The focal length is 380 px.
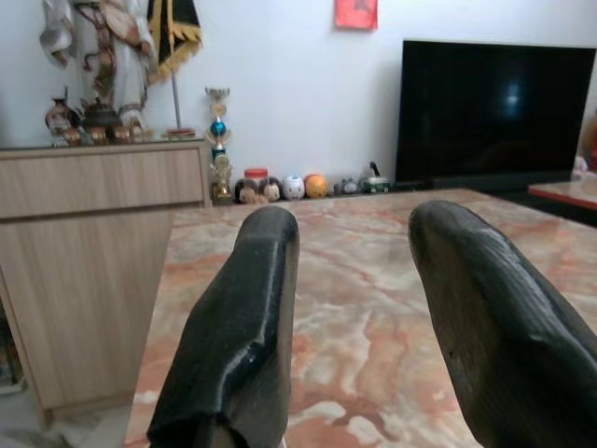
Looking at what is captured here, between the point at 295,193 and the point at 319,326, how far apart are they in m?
1.156

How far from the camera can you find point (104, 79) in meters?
1.143

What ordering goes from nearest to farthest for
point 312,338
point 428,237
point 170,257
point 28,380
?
1. point 428,237
2. point 312,338
3. point 170,257
4. point 28,380

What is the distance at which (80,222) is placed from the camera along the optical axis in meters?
0.967

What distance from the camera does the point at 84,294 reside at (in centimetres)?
102.3

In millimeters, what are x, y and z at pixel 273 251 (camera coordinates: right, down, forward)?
(-5, 7, 74)

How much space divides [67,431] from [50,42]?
1135mm

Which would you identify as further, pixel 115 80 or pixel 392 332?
pixel 115 80

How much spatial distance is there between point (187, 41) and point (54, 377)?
119.9 cm

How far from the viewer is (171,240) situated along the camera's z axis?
0.734 metres

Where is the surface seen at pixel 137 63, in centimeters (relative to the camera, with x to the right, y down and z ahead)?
(-50.6, -49.4, 118.4)

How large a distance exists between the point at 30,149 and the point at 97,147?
0.489 ft

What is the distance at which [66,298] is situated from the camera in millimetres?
1014

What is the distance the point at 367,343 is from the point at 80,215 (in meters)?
0.864

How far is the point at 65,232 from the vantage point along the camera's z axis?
96.6 cm

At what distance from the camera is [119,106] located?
1171 mm

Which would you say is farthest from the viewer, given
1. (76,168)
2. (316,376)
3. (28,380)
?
(28,380)

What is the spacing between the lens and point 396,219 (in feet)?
2.708

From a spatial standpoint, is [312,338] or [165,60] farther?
[165,60]

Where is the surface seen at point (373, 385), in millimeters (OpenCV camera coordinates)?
(70, 153, 339)

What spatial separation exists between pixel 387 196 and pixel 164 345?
0.761m

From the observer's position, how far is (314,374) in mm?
355

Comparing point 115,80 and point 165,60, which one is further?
point 165,60
